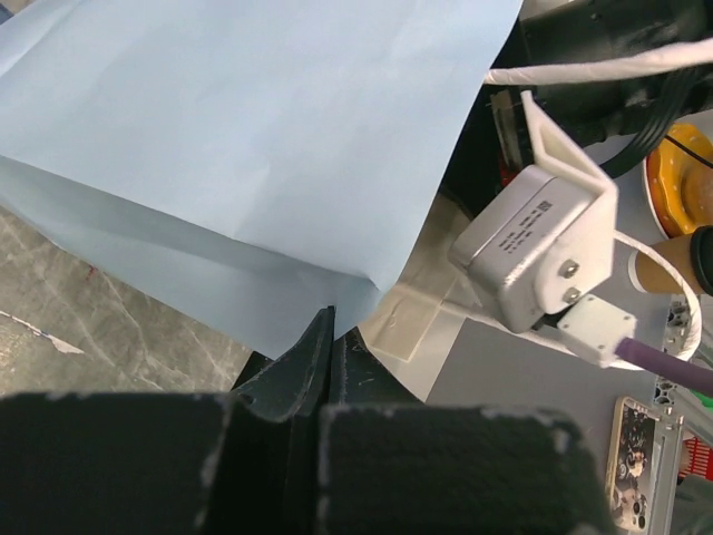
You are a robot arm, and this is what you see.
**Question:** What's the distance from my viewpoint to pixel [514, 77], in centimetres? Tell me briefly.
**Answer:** Pixel [514, 77] lies at roughly 14.9 cm from the camera.

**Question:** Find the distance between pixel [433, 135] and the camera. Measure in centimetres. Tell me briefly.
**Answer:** The z-distance from the camera to pixel [433, 135] is 11.6 cm.

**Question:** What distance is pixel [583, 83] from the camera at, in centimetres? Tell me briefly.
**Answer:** Along the camera's viewing axis, pixel [583, 83] is 15.6 cm out.

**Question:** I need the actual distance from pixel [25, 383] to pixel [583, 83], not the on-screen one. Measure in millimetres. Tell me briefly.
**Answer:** From pixel [25, 383] to pixel [583, 83] it is 349 mm.

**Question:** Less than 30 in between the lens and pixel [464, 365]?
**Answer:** yes

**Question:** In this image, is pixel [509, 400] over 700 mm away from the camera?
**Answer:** no

